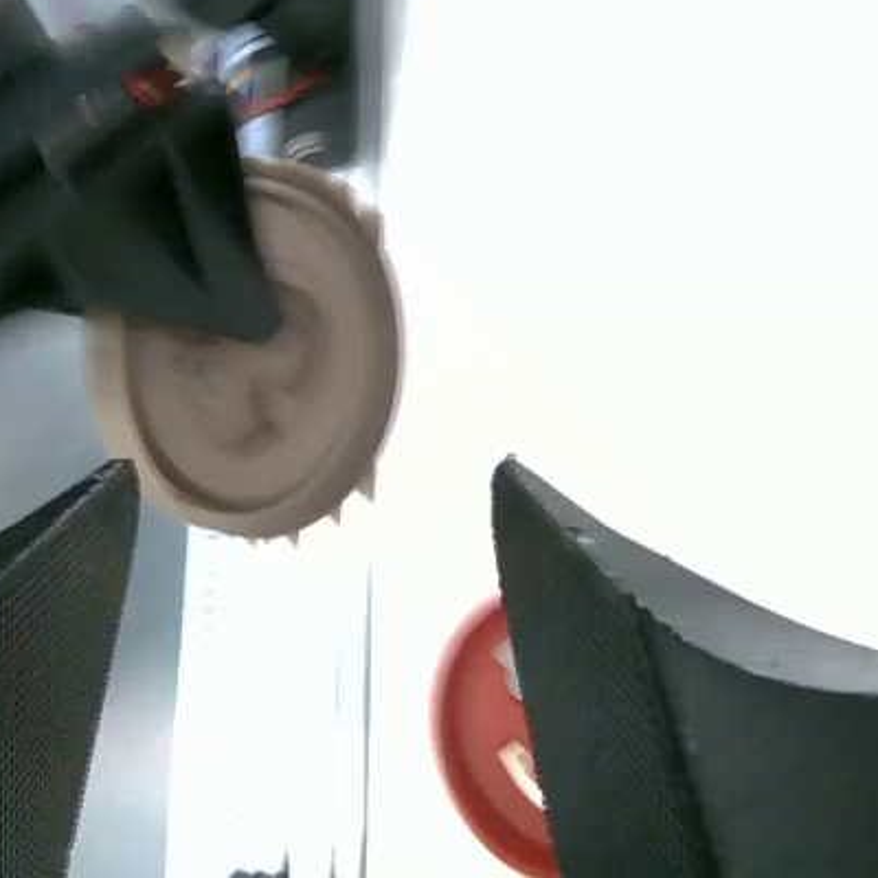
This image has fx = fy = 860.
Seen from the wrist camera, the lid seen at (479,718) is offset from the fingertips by 65 millimetres to the right.
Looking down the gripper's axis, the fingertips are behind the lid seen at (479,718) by 32 millimetres.
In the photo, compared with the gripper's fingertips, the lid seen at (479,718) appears lower.
